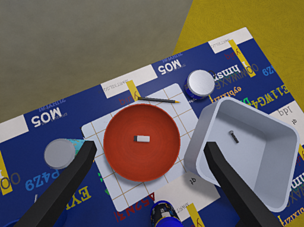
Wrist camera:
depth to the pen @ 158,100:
16 in
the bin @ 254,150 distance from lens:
16 in
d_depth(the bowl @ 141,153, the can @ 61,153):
5 in
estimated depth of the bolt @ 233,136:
16 in
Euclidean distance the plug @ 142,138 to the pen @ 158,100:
5 in
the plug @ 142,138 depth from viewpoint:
15 in
